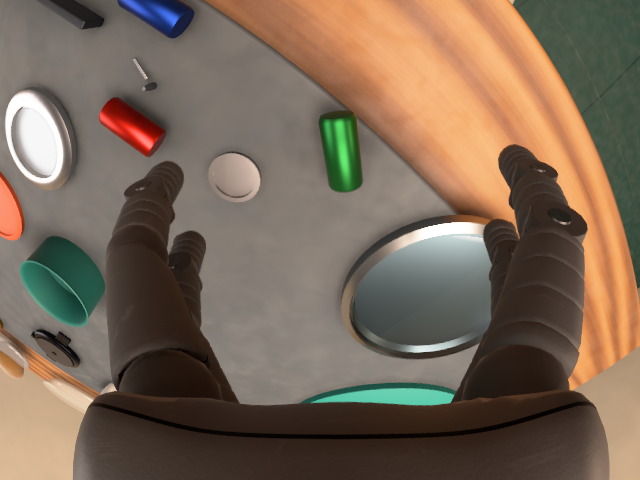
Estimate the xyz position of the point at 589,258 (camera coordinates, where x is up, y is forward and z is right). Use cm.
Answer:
(-2.3, 30.1, 33.0)

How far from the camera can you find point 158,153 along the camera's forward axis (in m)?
0.242

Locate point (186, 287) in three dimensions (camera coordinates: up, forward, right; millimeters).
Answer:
(-18, 117, -51)

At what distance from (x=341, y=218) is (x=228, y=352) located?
0.855ft

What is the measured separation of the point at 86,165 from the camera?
248mm

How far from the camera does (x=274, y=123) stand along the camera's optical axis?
0.225 metres

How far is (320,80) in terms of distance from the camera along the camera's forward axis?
219mm

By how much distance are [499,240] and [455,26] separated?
167 millimetres

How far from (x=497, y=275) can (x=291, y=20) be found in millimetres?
206

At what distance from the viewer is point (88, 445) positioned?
0.028 m

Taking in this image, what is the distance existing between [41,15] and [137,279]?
11.90 inches

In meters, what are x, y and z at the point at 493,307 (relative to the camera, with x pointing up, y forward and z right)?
(-0.024, 0.102, 0.062)

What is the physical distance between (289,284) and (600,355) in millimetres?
619

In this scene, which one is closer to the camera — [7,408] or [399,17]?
[399,17]

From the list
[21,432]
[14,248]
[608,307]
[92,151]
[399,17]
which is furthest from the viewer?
[21,432]

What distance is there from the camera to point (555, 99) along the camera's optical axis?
0.671ft

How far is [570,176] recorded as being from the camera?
0.801ft

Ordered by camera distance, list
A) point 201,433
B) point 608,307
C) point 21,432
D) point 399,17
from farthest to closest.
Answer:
point 21,432 > point 608,307 > point 399,17 > point 201,433

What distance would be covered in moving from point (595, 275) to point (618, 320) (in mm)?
182

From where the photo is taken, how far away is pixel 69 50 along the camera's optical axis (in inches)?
7.15

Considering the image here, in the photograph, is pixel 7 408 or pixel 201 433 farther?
pixel 7 408

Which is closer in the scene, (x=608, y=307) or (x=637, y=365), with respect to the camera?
(x=608, y=307)

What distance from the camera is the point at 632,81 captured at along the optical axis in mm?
706
